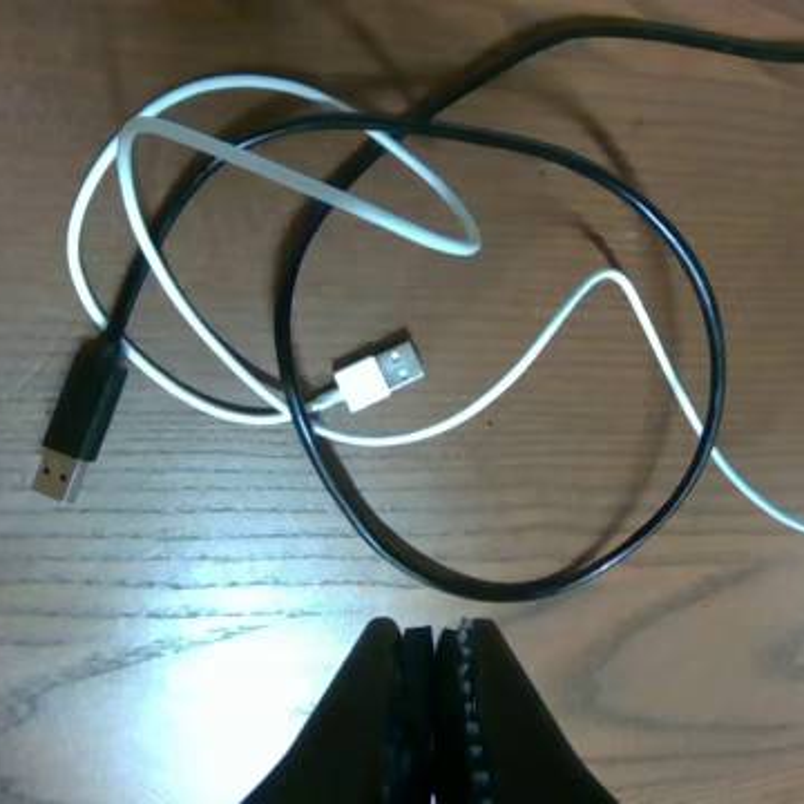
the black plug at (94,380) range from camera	20cm
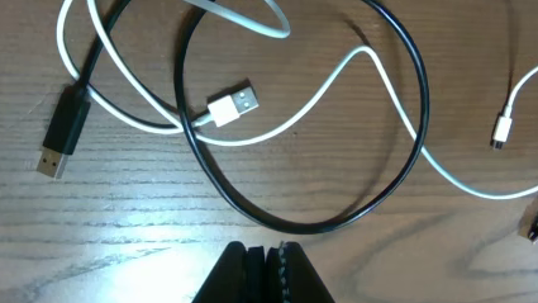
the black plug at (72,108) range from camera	20cm
